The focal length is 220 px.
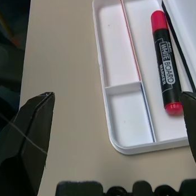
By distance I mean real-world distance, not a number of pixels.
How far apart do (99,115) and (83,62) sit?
6.9 centimetres

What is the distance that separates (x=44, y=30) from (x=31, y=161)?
227 mm

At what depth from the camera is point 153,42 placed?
24.2 cm

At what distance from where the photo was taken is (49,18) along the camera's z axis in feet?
0.946

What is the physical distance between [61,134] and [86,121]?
27 mm

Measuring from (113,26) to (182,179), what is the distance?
0.592ft

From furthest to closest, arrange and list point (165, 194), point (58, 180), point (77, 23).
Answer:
point (77, 23) > point (58, 180) > point (165, 194)

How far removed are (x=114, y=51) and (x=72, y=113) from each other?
85 mm

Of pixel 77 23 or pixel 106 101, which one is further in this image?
pixel 77 23

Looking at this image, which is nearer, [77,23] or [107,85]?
[107,85]

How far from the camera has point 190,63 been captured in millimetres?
212

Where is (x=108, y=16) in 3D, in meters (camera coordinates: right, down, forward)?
(0.013, -0.103, 0.272)

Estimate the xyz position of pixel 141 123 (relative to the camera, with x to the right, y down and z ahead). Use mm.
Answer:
(40, 24, 205)

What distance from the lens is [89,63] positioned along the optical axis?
24.6 cm

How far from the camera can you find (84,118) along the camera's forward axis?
0.218m

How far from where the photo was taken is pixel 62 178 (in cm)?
19.6

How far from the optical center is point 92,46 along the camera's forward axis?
25.7cm

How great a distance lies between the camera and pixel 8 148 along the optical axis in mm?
80

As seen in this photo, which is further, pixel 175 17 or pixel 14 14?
pixel 14 14

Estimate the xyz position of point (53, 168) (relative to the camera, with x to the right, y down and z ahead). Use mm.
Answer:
(-40, 63, 201)

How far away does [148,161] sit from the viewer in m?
0.190

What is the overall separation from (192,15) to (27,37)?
0.198 m

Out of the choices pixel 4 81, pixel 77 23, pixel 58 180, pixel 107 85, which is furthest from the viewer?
pixel 4 81
